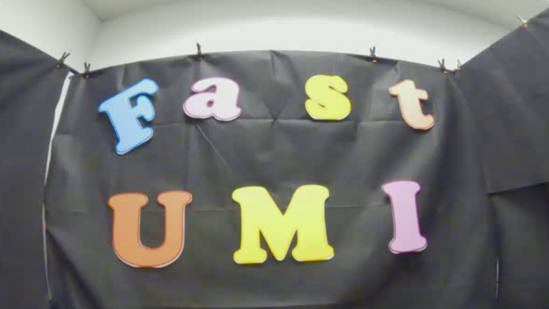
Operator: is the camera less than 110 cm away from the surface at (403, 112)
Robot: no
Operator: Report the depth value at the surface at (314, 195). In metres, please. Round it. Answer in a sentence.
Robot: Looking through the camera, the surface at (314, 195) is about 1.14 m away.
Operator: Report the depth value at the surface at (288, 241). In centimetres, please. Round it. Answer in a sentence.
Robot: From where the picture was taken, the surface at (288, 241) is about 103 cm away.
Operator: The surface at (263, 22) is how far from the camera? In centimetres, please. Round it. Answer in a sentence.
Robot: The surface at (263, 22) appears at a camera distance of 168 cm.
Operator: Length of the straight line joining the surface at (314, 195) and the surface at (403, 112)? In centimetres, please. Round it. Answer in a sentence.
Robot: Going straight from the surface at (314, 195) to the surface at (403, 112) covers 66 cm.
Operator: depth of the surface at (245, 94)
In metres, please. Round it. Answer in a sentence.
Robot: The estimated depth of the surface at (245, 94) from the camera is 1.34 m.
